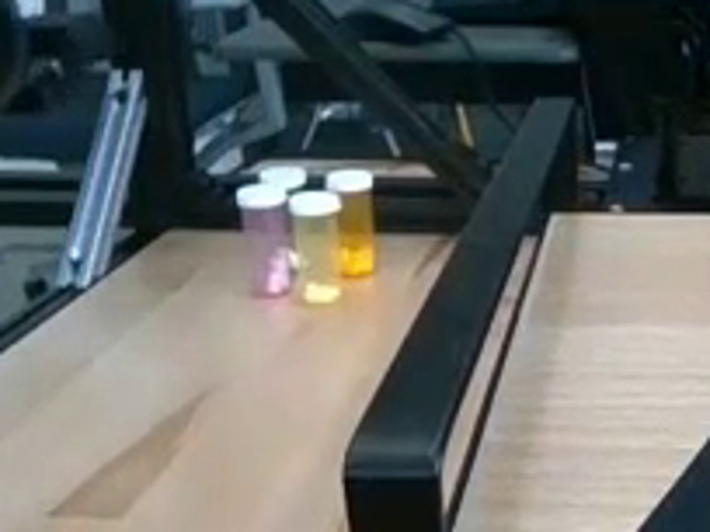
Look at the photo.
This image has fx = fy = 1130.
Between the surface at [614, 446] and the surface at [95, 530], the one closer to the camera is the surface at [614, 446].
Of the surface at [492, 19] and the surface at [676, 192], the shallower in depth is the surface at [676, 192].
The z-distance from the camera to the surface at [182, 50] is 785 millimetres.
